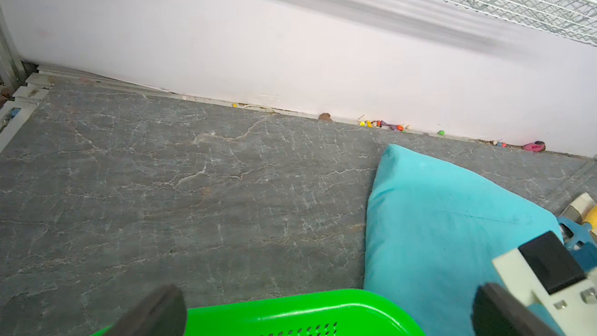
the teal cloth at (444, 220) offset left or right of the jaws:
0.16 meters right.
tool tip to the teal cloth along axis:
0.25 meters.
